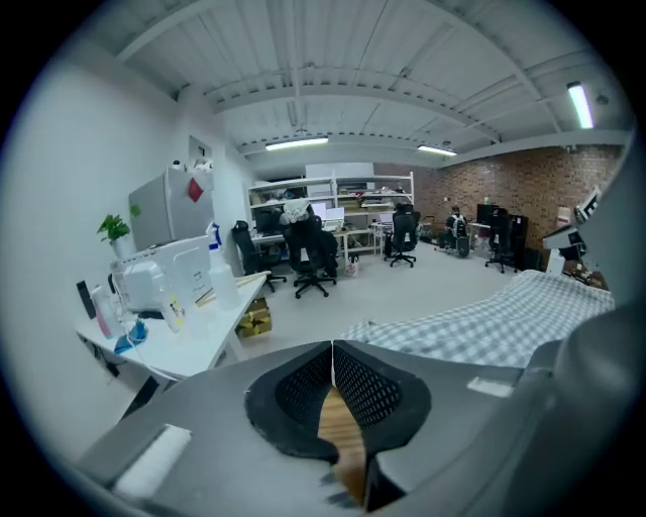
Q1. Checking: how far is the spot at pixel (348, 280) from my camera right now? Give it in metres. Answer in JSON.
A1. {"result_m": 2.37}

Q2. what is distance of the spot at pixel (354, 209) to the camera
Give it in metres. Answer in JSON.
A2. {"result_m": 3.26}

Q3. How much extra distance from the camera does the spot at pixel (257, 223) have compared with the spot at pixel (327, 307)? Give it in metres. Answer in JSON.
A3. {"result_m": 1.16}

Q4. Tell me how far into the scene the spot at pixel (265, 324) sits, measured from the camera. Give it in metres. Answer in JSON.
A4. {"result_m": 1.38}

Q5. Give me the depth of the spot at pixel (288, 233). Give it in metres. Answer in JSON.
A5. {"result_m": 1.76}

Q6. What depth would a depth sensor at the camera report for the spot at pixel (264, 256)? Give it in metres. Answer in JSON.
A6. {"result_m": 2.31}

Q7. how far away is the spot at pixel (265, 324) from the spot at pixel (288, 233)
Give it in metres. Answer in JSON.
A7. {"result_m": 1.04}

